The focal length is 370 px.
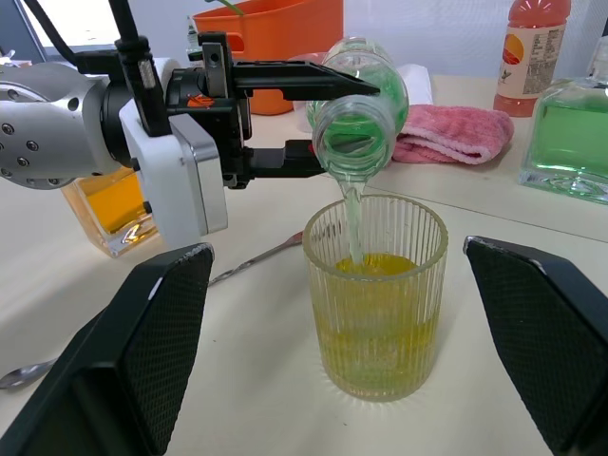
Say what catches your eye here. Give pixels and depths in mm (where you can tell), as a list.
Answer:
- square bottle [109, 214]: 326 mm
- pink cloth [446, 132]: 398 mm
- glass [376, 304]

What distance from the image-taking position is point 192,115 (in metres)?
0.18

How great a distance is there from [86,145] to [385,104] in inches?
5.95

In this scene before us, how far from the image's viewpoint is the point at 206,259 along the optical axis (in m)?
0.10

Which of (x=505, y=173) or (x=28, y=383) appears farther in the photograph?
(x=505, y=173)

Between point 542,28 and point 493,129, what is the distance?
0.15 m

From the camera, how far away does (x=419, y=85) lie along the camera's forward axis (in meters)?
0.60

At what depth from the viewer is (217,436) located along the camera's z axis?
19.7 cm

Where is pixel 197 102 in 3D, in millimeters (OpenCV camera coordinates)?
(-52, -61, 184)

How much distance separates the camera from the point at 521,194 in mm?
344

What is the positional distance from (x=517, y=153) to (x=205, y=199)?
37.7cm

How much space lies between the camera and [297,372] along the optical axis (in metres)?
0.22

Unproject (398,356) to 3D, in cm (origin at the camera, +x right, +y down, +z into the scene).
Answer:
(4.6, 6.4, 18.1)

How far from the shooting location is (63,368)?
0.192 ft

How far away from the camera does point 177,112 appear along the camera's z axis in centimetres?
17.9

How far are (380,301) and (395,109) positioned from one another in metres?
0.10

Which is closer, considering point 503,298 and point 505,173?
point 503,298

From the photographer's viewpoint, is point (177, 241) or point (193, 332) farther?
point (177, 241)
